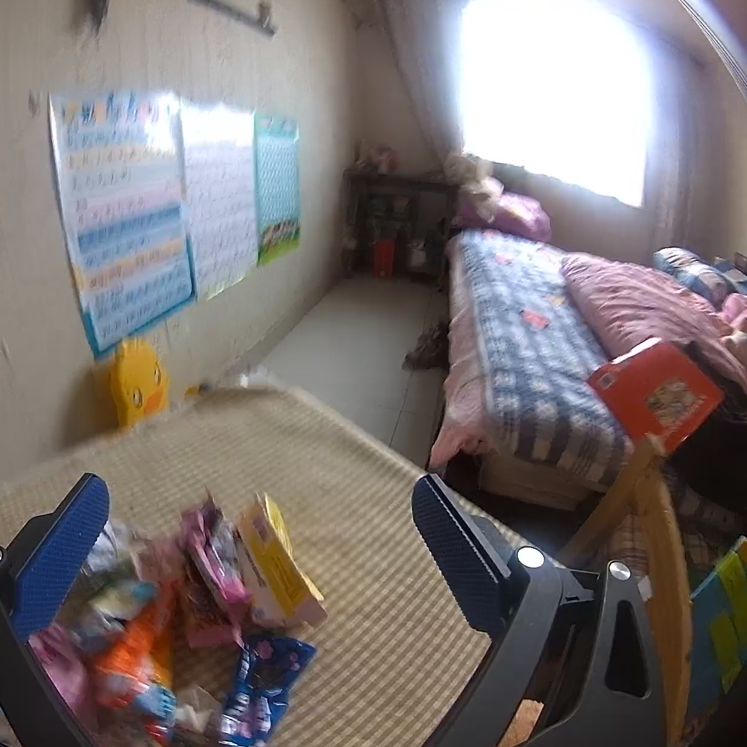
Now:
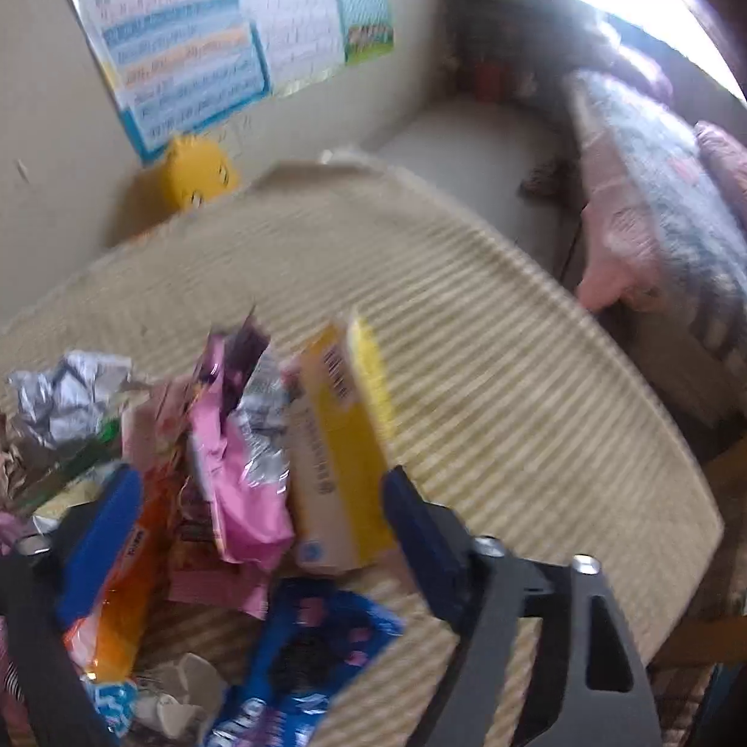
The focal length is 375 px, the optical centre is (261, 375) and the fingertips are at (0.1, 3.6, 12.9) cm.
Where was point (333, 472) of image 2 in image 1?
[264, 576]
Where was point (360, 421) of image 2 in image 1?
[275, 550]
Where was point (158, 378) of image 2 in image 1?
[153, 535]
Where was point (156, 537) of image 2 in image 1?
[174, 617]
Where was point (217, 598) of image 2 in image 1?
[217, 639]
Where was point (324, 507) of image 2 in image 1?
[262, 593]
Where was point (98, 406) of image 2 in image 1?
[118, 552]
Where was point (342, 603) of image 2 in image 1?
[279, 643]
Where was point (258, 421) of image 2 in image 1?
[222, 555]
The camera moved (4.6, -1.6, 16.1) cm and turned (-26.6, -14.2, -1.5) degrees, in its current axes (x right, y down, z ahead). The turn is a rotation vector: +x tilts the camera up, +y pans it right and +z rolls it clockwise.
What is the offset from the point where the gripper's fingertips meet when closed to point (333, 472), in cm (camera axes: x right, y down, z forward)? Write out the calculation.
Match in image 1: (264, 576)
Lens distortion: too large to triangulate
Depth: about 15.3 cm
Right of the camera: about 3.0 cm
Down from the camera: about 4.1 cm
Offset = (right, down, depth) - fingertips = (3.0, 4.1, 15.3) - (0.1, 3.6, 12.9) = (2.9, 0.5, 2.4) cm
Between the fingers? no
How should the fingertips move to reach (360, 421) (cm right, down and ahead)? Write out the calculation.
Match in image 1: (275, 550)
Lens distortion: too large to triangulate
Depth: about 15.4 cm
Right of the camera = (x - centre x) * depth / focal length = (360 - 261) * 15.4 / 375 = 4.1 cm
Down from the camera = (y - centre y) * depth / focal length = (421 - 375) * 15.4 / 375 = 1.9 cm
Offset = (right, down, depth) - fingertips = (4.1, 1.9, 15.4) - (0.1, 3.6, 12.9) = (4.0, -1.7, 2.5) cm
Between the fingers? no
